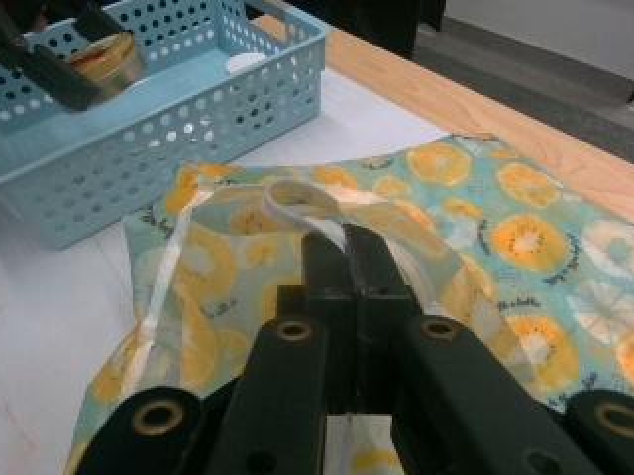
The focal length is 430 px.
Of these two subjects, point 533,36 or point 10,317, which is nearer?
point 10,317

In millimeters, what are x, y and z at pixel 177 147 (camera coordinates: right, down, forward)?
(-112, -72, 340)

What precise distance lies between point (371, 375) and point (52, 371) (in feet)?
0.870

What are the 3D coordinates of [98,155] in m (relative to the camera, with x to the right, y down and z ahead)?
(-0.154, -0.058, 0.296)

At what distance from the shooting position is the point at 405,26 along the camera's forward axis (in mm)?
1363

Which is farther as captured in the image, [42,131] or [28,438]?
[42,131]

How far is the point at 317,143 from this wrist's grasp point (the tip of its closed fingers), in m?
0.302

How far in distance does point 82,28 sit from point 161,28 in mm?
175

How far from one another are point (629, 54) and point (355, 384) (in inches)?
67.93

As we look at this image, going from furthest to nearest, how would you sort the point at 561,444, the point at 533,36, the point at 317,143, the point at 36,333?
the point at 533,36
the point at 317,143
the point at 36,333
the point at 561,444

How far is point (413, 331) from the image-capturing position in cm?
7.3

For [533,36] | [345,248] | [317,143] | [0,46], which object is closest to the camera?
[345,248]

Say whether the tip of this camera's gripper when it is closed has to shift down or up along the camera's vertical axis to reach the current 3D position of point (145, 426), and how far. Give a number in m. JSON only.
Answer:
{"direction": "down", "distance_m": 0.018}

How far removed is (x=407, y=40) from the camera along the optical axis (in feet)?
4.558

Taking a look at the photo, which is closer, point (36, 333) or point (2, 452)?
point (2, 452)

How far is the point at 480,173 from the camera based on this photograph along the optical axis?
1.147 feet

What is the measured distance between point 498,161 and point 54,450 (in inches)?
14.55

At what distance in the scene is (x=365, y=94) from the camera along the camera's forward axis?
0.447 m

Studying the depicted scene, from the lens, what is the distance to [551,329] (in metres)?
0.263

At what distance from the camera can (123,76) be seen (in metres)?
0.279

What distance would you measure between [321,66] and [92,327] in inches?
11.10

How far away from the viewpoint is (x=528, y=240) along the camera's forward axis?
30.7 cm

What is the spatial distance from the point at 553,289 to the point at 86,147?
32.3 centimetres

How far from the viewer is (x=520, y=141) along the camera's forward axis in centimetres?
41.3

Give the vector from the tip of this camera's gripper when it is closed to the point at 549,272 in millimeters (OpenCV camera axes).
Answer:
(149, 17, 177)

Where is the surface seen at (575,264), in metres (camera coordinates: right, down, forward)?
(0.171, 0.018, 0.291)

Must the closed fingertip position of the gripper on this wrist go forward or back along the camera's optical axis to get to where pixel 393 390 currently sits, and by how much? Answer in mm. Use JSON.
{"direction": "back", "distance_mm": 32}
